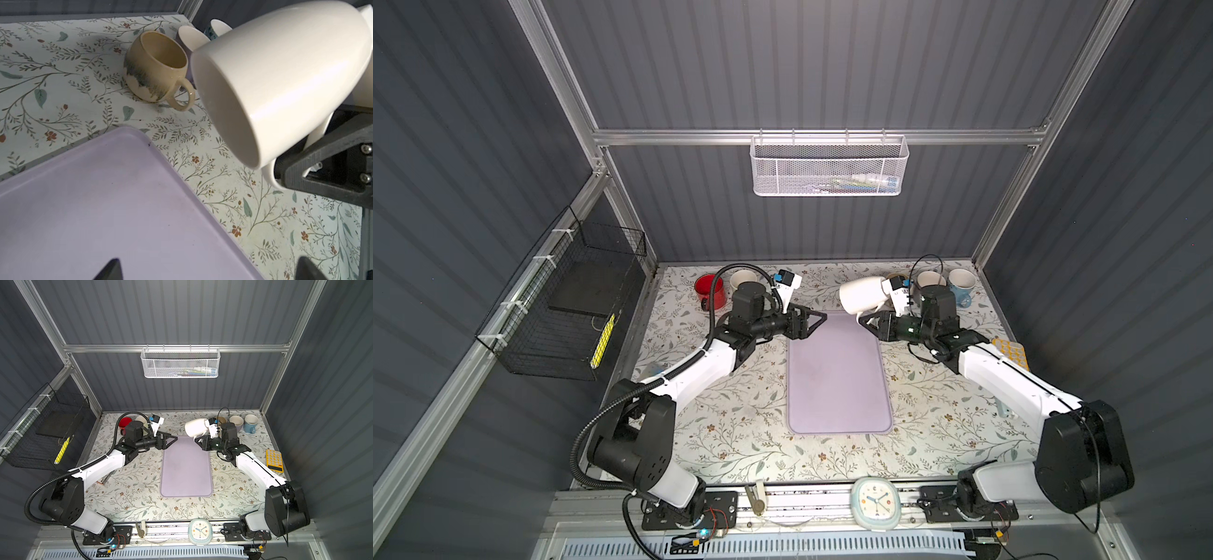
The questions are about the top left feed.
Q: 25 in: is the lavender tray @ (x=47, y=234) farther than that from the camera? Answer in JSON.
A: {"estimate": false}
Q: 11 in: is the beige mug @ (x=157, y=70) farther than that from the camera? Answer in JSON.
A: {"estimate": true}
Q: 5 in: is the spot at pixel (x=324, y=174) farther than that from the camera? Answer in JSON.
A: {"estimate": true}
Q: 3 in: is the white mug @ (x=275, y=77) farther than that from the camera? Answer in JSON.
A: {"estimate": true}
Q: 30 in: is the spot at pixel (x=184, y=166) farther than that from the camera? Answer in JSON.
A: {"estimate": false}
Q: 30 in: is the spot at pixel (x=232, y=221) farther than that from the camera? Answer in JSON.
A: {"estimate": false}
